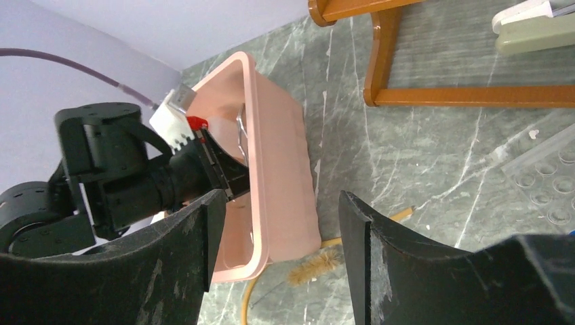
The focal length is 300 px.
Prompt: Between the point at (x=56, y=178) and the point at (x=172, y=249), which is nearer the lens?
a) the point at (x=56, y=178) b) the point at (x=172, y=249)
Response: b

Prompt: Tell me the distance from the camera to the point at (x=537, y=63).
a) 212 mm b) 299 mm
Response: b

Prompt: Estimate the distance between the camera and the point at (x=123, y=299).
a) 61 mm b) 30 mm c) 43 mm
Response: a

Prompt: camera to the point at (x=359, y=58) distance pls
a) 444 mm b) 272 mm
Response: a

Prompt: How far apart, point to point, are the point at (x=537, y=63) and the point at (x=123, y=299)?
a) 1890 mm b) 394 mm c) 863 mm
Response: b

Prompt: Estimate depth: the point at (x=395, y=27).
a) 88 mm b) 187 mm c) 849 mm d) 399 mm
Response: d

